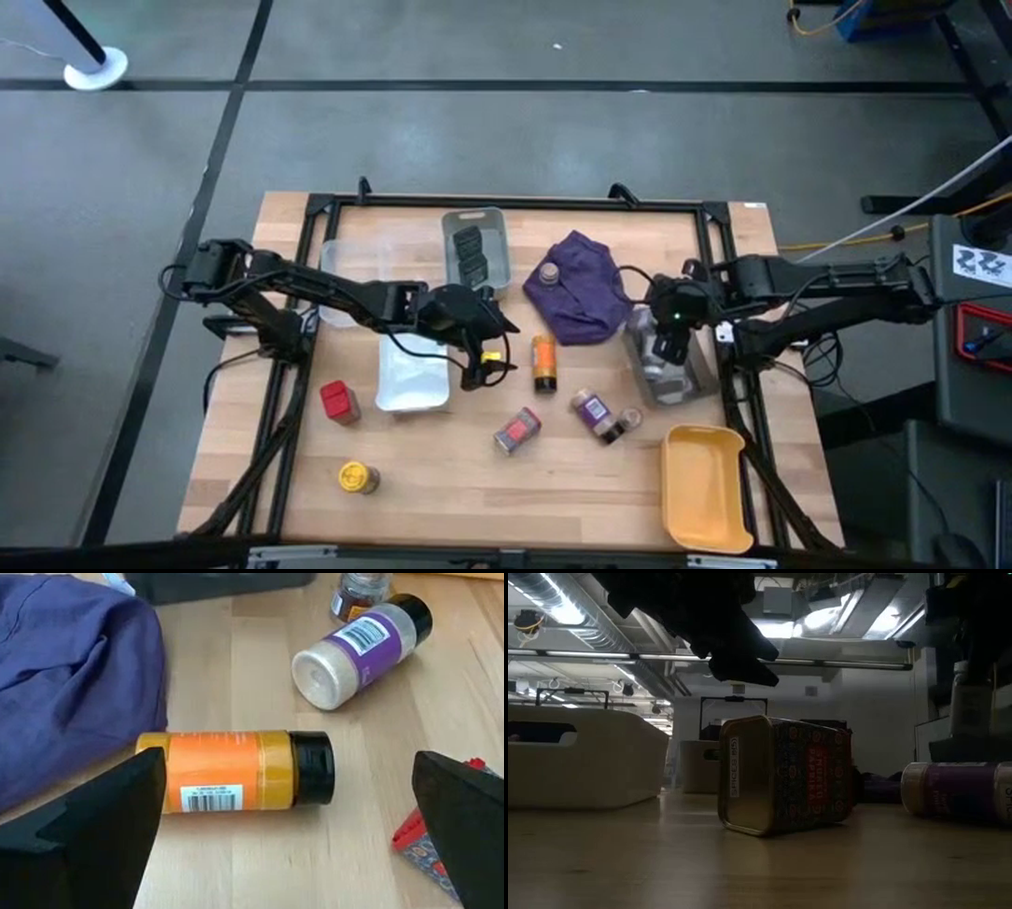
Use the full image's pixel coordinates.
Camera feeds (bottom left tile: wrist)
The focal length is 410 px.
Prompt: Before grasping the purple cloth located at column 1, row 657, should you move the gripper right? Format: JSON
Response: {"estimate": false}

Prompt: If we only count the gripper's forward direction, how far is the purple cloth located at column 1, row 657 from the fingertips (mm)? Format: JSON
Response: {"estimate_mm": 190}

